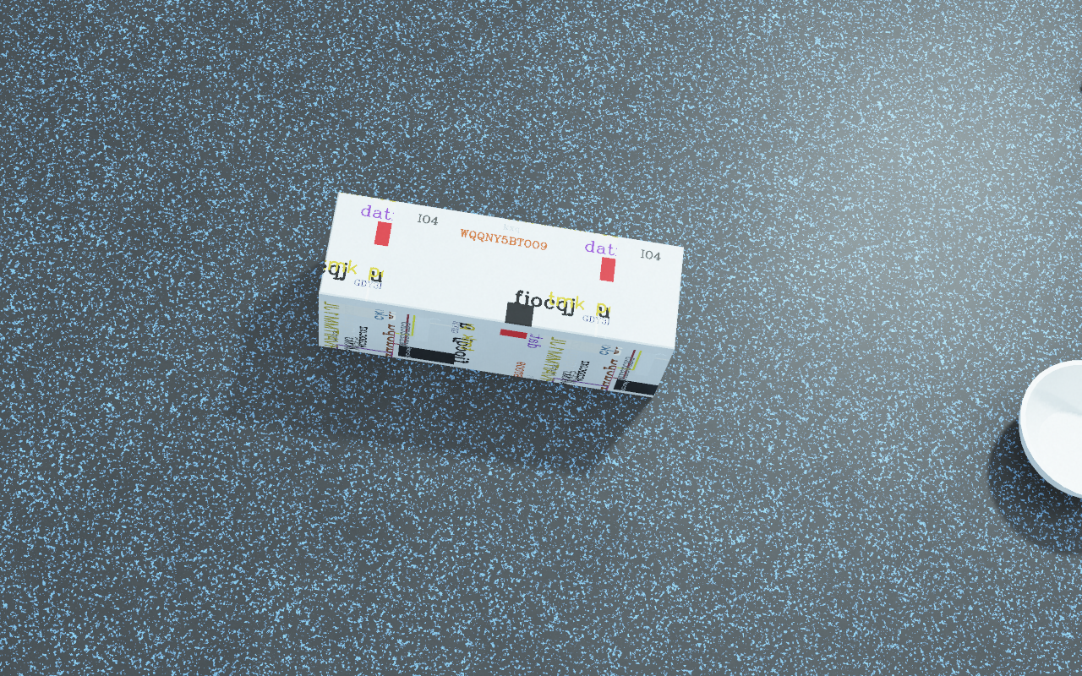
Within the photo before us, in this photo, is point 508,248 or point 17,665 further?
point 508,248

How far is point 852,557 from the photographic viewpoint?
1.002 m

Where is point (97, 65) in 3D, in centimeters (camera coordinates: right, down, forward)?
(-27.7, -17.0, 108.2)

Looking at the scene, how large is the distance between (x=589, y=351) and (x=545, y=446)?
0.217 ft

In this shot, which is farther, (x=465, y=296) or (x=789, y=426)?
(x=789, y=426)

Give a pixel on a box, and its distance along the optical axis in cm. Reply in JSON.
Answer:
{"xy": [499, 295], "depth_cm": 96.7}

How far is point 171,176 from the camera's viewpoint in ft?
3.461

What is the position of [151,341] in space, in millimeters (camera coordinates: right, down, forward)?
(-227, 2, 1008)

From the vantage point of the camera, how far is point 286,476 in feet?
3.225

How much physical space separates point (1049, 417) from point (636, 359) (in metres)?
0.265

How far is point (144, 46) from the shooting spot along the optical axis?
1092mm

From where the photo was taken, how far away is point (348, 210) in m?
0.979

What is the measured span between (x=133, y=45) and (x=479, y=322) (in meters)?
0.310

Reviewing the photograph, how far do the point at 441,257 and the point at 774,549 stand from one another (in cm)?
25.5

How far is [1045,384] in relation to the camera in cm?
104.0

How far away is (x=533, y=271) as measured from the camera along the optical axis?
976mm

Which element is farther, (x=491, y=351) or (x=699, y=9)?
(x=699, y=9)

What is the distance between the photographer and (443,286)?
966 mm
